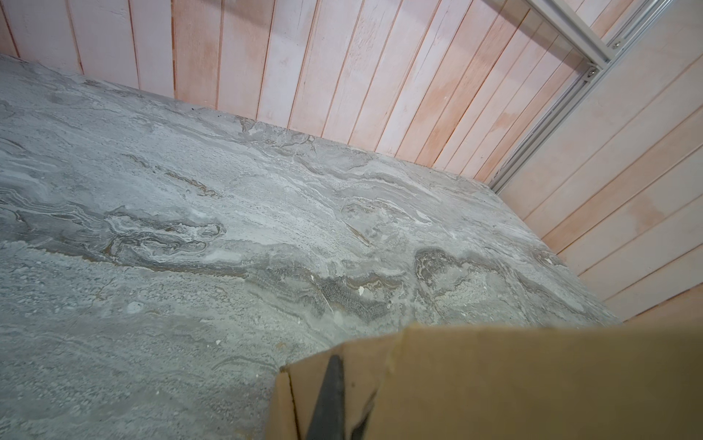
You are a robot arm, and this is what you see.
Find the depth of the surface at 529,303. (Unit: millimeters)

429

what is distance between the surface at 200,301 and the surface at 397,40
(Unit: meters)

0.536

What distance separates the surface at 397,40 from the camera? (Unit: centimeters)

48.5

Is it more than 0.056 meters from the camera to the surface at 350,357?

yes

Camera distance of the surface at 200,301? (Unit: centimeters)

22.1

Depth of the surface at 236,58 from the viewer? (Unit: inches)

16.8

